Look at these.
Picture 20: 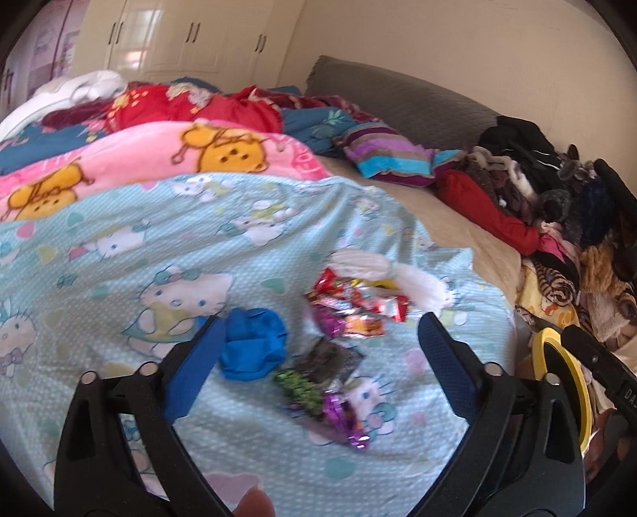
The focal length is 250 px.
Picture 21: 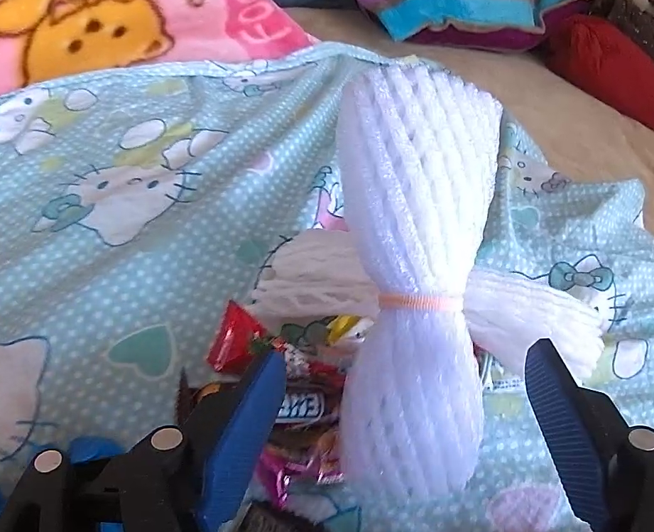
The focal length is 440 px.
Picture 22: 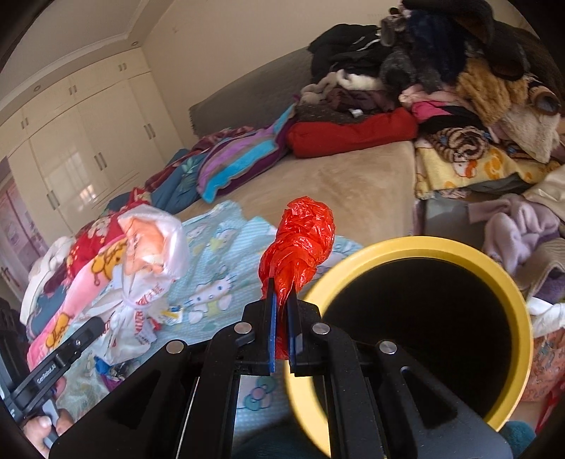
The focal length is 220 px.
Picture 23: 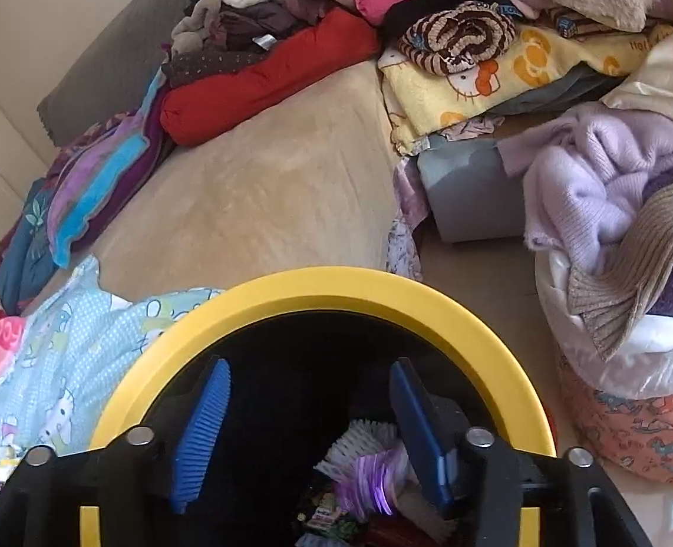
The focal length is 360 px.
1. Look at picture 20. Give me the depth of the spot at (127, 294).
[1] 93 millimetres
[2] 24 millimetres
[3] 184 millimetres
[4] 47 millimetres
[3] 184 millimetres
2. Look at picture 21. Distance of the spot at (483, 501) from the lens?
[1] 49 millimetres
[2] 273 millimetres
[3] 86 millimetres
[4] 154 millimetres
[4] 154 millimetres
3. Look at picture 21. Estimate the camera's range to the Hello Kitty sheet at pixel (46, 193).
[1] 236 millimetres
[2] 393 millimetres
[1] 236 millimetres
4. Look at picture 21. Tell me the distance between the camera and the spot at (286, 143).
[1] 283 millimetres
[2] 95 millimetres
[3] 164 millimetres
[1] 283 millimetres
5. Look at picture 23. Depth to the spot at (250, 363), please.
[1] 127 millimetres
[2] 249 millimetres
[2] 249 millimetres
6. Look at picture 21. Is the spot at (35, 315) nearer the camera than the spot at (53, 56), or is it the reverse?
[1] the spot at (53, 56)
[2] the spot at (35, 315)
[2] the spot at (35, 315)
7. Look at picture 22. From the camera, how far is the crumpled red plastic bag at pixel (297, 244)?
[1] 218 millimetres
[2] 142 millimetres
[2] 142 millimetres
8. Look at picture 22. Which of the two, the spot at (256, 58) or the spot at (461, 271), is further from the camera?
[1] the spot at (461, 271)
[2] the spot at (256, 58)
[2] the spot at (256, 58)
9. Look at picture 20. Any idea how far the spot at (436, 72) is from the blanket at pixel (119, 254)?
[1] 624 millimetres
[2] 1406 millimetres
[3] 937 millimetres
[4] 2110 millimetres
[4] 2110 millimetres
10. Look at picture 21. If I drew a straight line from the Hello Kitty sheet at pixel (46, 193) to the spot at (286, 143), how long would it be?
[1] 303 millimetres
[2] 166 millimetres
[2] 166 millimetres
